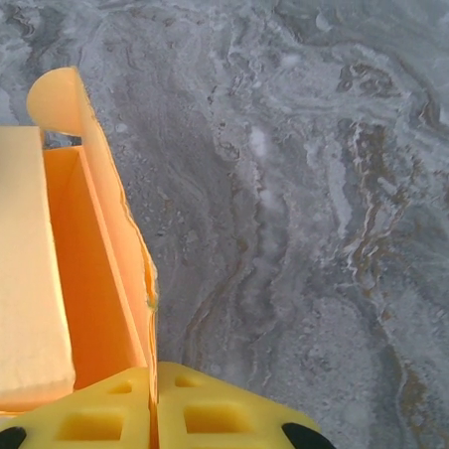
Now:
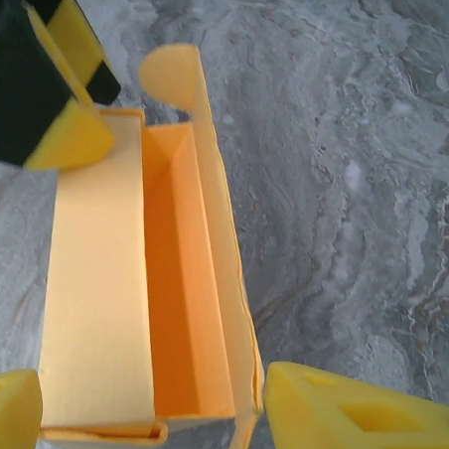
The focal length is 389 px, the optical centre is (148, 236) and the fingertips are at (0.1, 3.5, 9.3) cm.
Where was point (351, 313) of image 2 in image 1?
[290, 283]
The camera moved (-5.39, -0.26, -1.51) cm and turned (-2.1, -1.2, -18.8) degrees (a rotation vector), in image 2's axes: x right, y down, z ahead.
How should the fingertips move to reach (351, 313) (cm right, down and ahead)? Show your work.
Match in image 1: (290, 283)
Lens distortion: small
With the camera's turn undone = (290, 283) rotated by (2.1, 1.2, 18.8) degrees = (278, 314)
Shift in x = 278 - 351 = -73 px
Pixels from centre = 278 - 148 = 130 px
Depth = (focal length × move right - pixels from centre × move ahead) / shift = (389 × (-5.39) - 130 × (-1.51)) / (-73) = (-2096.71 - (-196.3)) / (-73) = -1900.41 / (-73) = 26.0 cm
Right of the camera = (x - centre x) × depth / focal length = (351 - 148) × 26.0 / 389 = 13.6 cm
Down from the camera = (y - centre y) × depth / focal length = (313 - 236) × 26.0 / 389 = 5.1 cm
From the fingertips = (right, down, depth) - fingertips = (13.6, 5.1, 26.0) - (0.1, 3.5, 9.3) = (13.5, 1.6, 16.7) cm
Between the fingers? no
